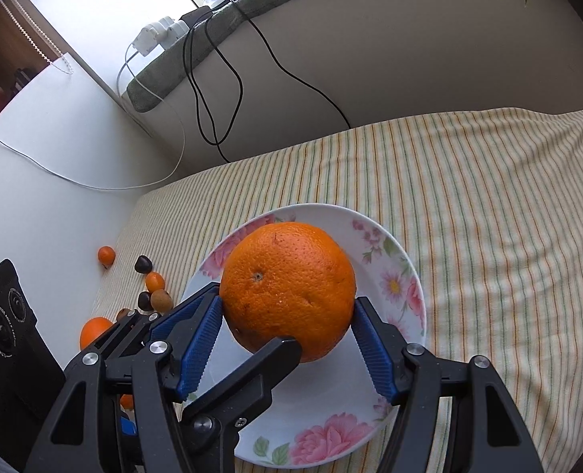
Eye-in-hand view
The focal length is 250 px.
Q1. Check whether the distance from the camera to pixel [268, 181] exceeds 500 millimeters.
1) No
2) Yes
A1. 1

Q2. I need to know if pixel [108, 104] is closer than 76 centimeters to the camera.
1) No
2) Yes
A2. 2

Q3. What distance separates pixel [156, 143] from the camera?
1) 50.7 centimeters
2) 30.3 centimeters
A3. 1

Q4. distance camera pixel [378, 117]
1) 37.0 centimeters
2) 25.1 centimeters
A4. 1

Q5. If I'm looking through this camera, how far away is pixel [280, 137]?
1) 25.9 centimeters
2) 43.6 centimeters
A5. 2

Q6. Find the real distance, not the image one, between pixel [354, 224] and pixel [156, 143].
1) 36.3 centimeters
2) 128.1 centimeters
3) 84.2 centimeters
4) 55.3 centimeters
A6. 4

